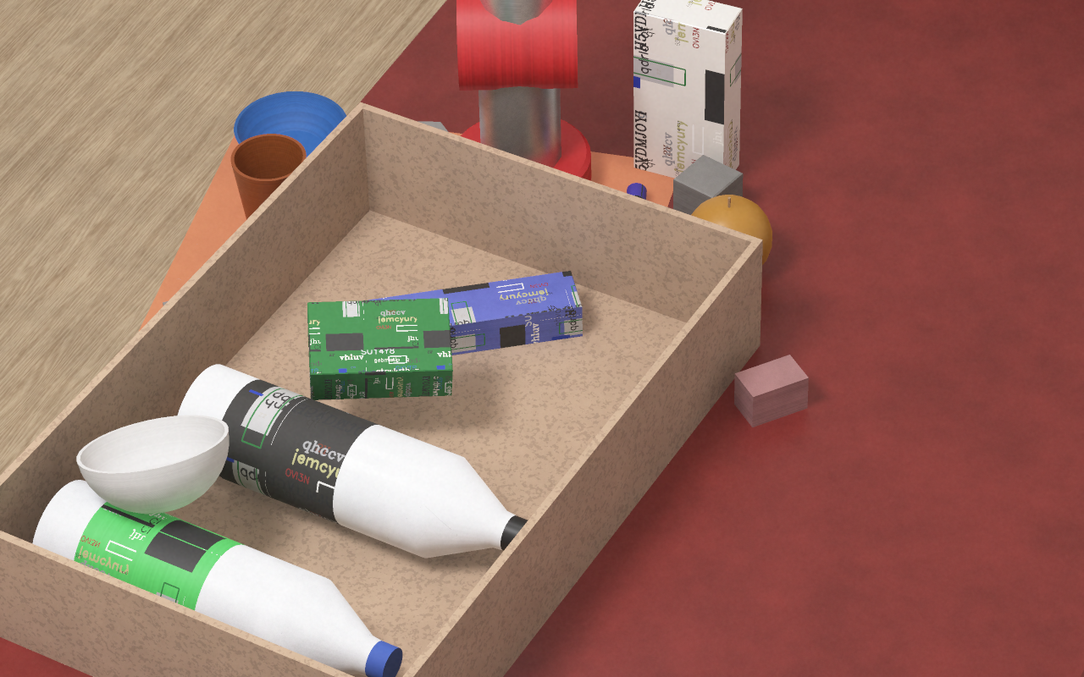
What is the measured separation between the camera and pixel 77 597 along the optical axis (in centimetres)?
285.0

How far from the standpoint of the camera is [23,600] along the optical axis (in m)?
2.891

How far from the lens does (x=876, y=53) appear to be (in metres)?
3.490

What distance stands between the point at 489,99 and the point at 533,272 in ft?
0.520

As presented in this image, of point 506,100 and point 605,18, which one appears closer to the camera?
point 506,100

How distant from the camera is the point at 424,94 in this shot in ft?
11.343

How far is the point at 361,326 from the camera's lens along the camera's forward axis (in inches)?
119.67

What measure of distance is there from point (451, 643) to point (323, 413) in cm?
29.6

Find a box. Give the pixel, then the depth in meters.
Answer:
[379,349], 3.028 meters

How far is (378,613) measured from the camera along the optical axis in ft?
9.671

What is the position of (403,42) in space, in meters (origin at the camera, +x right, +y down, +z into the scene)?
(-0.178, -0.381, 4.723)

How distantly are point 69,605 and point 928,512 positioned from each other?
71.0 cm

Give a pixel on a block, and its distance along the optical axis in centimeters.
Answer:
[771, 390], 308.9 centimeters

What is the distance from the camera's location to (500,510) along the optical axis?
2.948 metres

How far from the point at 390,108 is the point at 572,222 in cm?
31.7

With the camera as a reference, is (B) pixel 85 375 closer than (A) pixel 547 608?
No

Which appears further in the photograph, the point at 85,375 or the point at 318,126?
the point at 85,375

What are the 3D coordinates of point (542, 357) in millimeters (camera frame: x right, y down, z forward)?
(0, 16, 3173)

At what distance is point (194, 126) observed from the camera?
15.100 ft
